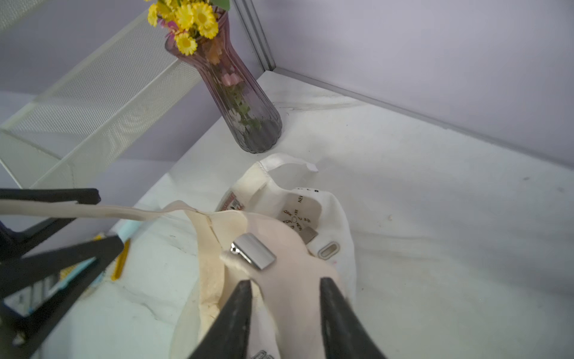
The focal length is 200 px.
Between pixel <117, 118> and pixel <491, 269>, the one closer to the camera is pixel <491, 269>.
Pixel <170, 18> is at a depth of 0.235m.
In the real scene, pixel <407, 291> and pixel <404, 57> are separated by 0.301m, point to point.
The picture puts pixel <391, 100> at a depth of 0.377m.
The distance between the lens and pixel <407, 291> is 0.229m.
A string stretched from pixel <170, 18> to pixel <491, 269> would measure 0.443m.
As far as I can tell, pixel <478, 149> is 0.273m from the camera.
